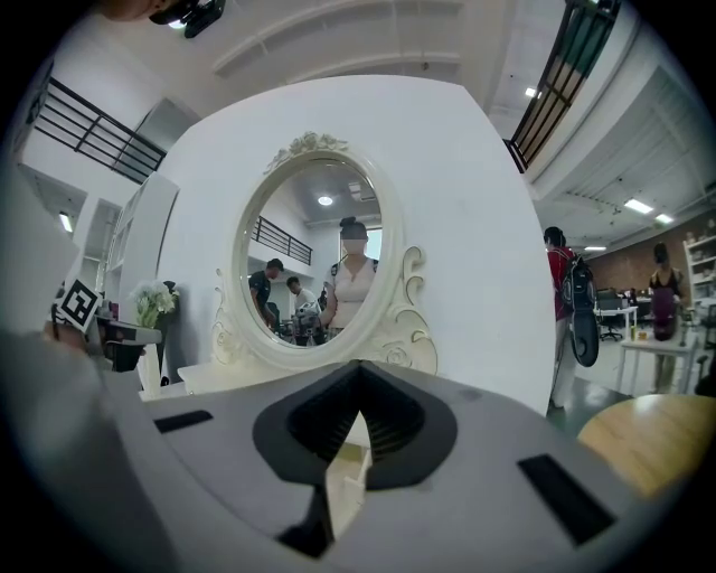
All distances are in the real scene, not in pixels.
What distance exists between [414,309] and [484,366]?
0.718ft

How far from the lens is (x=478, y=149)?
0.395 meters

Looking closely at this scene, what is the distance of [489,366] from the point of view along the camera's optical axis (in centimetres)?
30.7

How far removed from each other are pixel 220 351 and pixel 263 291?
0.251 m

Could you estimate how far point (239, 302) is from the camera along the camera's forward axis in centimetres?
44.0

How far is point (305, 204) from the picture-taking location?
49.9 cm

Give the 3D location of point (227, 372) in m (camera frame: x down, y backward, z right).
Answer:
(0.284, -0.417, -0.418)

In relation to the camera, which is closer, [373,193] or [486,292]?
[486,292]

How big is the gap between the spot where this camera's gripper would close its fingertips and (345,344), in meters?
0.256

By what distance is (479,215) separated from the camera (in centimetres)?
36.3

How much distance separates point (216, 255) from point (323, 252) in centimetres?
41.9

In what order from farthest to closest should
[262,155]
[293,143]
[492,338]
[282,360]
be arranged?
[262,155]
[293,143]
[282,360]
[492,338]

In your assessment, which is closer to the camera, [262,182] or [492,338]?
[492,338]

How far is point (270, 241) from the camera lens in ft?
1.663

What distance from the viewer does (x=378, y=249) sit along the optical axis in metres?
0.407

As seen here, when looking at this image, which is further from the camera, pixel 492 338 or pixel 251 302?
pixel 251 302

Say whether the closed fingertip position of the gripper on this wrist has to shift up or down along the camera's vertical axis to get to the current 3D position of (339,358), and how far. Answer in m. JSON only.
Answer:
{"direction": "down", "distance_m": 0.113}

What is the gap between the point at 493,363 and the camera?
1.005ft

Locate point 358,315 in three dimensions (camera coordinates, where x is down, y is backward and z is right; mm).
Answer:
(69, -354, -3)

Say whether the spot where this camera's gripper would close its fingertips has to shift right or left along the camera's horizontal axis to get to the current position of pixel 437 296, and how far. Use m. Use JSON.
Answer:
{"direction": "right", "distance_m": 0.176}

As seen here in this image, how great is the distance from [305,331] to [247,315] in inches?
7.46

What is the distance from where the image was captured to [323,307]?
1.413 feet

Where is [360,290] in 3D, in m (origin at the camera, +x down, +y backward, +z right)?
(0.019, -0.403, 0.002)

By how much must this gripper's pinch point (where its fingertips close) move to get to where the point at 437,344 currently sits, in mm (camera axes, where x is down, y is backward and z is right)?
(79, -224, 173)

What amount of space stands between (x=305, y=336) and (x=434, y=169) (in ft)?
1.887

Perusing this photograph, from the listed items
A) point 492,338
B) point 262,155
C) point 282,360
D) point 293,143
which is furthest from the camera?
point 262,155

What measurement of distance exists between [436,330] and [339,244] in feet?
1.060
